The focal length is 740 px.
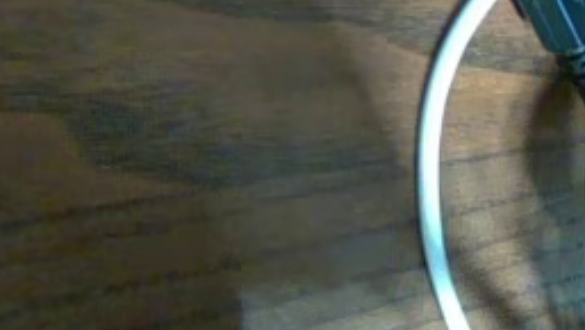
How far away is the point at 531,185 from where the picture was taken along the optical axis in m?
0.12

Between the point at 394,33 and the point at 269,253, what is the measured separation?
0.04m

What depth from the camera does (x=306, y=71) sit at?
10.1 cm

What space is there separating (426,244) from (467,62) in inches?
1.13

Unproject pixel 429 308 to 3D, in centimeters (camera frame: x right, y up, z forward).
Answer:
(2.2, -2.3, 11.6)

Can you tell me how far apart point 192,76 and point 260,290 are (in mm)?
31

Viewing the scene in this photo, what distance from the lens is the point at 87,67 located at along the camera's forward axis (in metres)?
0.09

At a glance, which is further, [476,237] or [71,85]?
[476,237]

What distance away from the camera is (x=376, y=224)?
110 millimetres

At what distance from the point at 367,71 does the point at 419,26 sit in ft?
0.04

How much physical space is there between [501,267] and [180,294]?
5.5cm

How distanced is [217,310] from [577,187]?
6.7cm

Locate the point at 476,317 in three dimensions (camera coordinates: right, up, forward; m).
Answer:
(0.031, -0.026, 0.121)

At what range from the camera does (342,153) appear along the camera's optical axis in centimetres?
10.5

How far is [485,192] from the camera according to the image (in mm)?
117

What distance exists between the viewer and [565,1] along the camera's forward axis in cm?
10.7

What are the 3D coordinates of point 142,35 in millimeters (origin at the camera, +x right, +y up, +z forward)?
(-17, 15, 91)

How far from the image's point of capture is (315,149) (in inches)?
4.05

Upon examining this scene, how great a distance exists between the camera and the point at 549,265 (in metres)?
0.13
